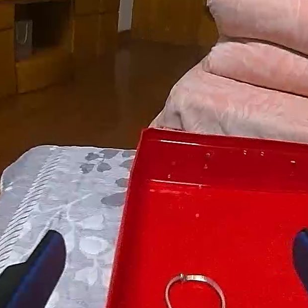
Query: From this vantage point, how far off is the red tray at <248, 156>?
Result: 32.4 centimeters
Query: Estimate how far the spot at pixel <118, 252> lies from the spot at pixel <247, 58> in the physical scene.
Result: 82.9 centimeters
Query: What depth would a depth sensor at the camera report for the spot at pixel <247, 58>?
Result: 85.9 centimeters
